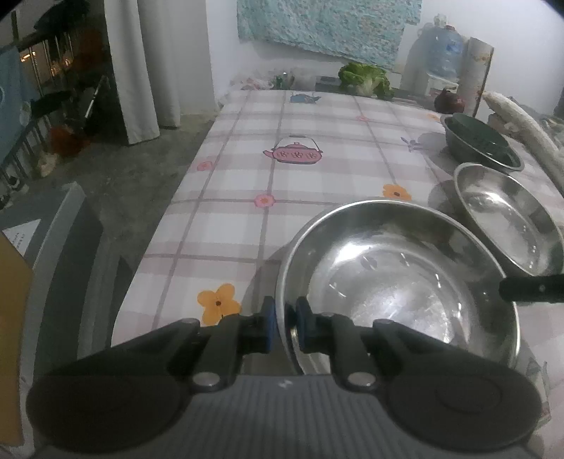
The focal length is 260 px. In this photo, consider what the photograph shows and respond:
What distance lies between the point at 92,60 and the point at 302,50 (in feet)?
5.147

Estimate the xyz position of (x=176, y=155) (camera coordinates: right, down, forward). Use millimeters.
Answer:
(-553, -438, 1222)

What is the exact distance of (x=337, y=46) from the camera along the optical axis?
62.34 inches

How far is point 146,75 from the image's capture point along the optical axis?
42.77 inches

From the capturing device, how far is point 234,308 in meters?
0.188

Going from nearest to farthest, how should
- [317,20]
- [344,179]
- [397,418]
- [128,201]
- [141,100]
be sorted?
[397,418], [344,179], [128,201], [141,100], [317,20]

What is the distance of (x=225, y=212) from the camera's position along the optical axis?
0.256 m

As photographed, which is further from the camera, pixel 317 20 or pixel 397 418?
pixel 317 20

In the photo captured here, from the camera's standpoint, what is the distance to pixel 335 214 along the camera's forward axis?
7.56 inches

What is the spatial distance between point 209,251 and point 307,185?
130 millimetres

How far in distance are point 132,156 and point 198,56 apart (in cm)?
73.4

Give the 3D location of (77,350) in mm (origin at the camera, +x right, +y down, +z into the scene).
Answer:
(-411, 216, 366)

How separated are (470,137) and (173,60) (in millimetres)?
1529

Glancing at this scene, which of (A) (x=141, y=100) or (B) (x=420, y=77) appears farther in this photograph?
(B) (x=420, y=77)

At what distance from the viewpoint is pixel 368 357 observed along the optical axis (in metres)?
0.071

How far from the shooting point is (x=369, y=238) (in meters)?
0.202

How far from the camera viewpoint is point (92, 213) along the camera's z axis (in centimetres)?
50.3

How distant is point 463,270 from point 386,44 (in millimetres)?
2120

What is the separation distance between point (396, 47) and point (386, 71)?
0.789 ft

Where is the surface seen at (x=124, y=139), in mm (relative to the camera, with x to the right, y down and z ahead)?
(-1049, -667, 1402)

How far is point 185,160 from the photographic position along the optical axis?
1188mm

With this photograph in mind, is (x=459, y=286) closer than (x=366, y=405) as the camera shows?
No

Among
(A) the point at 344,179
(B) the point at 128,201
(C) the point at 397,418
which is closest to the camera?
(C) the point at 397,418
